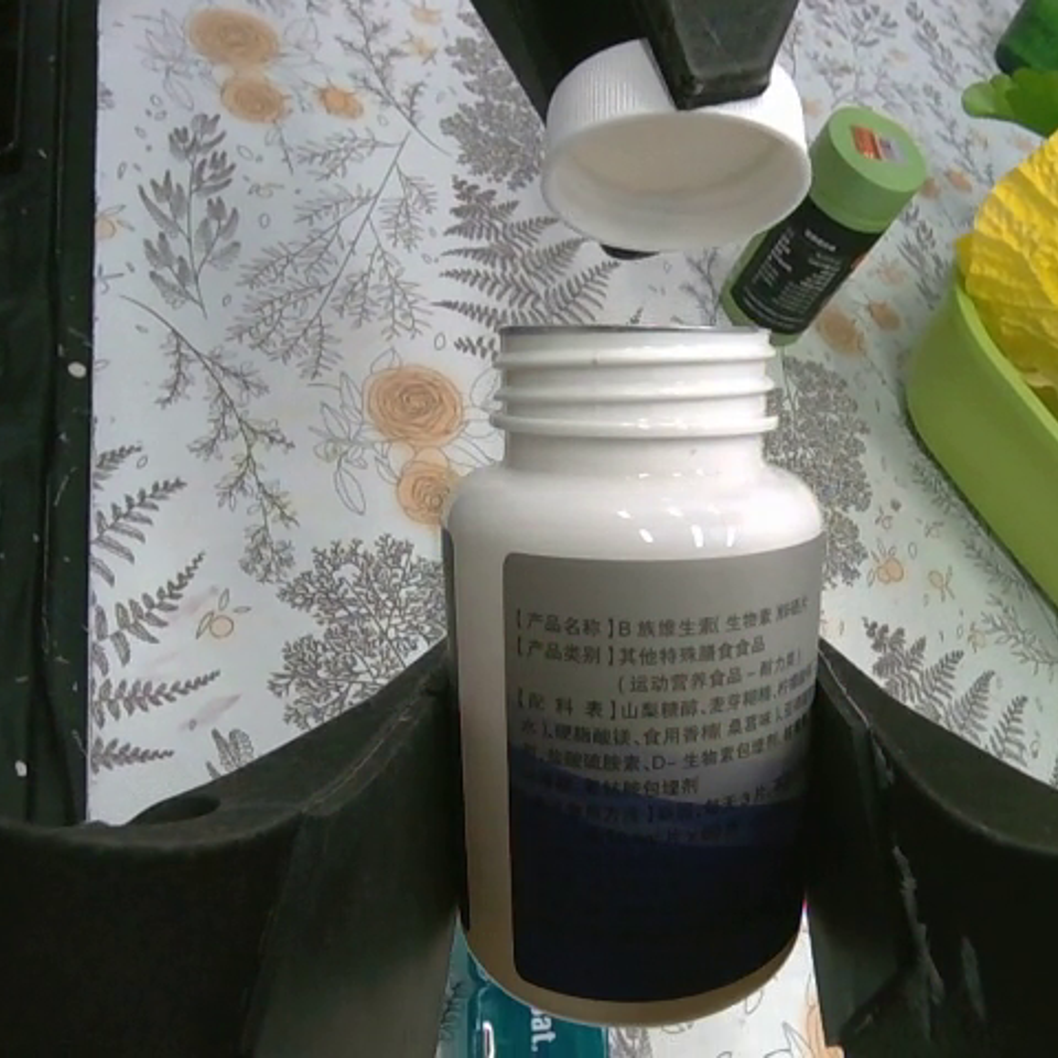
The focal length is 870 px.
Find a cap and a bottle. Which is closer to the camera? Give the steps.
Cap: pixel (640, 175), depth ≈ 12.4 cm
Bottle: pixel (631, 563), depth ≈ 9.2 cm
Comparison: 9.2 < 12.4
Closer: bottle
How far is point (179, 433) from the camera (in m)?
0.310
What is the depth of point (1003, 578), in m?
0.430
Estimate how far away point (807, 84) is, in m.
0.573
